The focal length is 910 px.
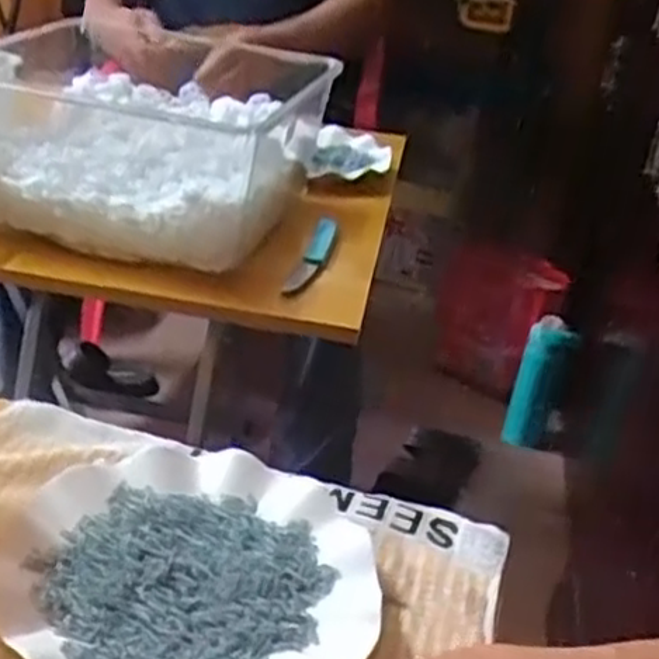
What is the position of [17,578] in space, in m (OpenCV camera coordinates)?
(-0.149, 0.119, 0.417)

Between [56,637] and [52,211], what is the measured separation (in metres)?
0.471

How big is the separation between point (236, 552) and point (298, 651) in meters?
0.066

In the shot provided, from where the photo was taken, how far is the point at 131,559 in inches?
17.05

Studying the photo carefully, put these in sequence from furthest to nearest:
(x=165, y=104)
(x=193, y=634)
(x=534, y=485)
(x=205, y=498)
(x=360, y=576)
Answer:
(x=534, y=485), (x=165, y=104), (x=205, y=498), (x=360, y=576), (x=193, y=634)

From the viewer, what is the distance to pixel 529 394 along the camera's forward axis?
4.920ft

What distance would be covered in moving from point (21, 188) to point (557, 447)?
1.084 m

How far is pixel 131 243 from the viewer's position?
30.32 inches

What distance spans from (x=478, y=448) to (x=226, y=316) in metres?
0.946

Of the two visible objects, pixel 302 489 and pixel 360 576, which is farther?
pixel 302 489

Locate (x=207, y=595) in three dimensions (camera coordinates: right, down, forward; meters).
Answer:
(-0.058, 0.127, 0.423)

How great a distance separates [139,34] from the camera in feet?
4.012

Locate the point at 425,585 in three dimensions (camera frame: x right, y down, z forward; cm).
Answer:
(5.1, 13.5, 47.4)

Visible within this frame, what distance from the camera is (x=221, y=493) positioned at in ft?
1.619

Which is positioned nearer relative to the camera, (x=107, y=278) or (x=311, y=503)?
(x=311, y=503)

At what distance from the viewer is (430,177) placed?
1.981 m

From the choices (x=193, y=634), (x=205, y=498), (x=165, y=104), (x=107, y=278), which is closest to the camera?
(x=193, y=634)

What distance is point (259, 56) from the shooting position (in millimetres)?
980

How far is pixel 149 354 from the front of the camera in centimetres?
157.2

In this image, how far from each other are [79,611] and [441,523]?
212mm

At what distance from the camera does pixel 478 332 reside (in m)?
1.715

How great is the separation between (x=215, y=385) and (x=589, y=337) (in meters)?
0.591

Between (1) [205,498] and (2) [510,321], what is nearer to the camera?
(1) [205,498]
